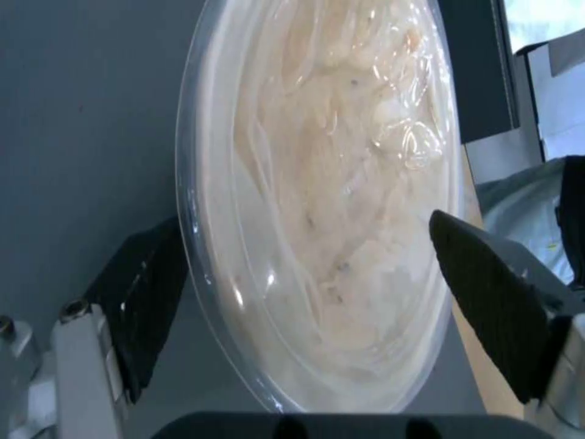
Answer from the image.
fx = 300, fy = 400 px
how much deeper in the frame is the surface at (549,142) than the surface at (531,26)
(Unit: mm) Answer in a sentence. -> Depth difference is 1853 mm.
Checking: how far is the surface at (25,50) from my camera right now in mm? Answer in a sentence. -> Its depth is about 91 mm.
depth of the surface at (105,233)
(Unit: mm) Answer in a sentence. -> I'd say 102 mm.
